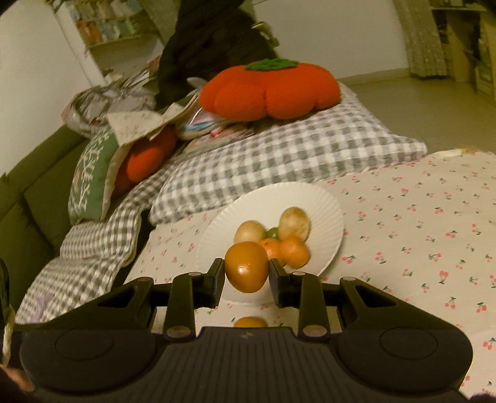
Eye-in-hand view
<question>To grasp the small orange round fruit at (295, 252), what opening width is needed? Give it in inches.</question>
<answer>1.1 in.</answer>
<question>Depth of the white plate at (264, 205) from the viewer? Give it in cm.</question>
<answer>37.2 cm.</answer>
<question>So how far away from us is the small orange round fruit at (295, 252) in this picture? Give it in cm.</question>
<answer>25.0 cm.</answer>
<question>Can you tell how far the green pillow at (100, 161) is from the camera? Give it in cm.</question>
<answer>53.5 cm.</answer>
